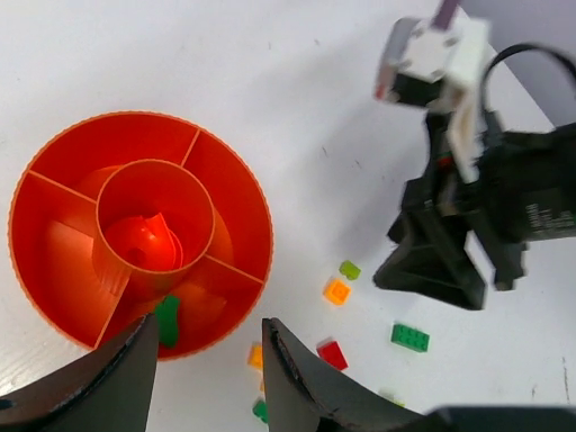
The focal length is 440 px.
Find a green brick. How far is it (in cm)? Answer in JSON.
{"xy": [408, 336], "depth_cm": 38.6}
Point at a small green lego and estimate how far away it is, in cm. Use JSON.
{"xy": [351, 271], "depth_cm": 38.5}
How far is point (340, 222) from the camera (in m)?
0.400
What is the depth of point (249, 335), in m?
0.352
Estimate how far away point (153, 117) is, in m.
0.265
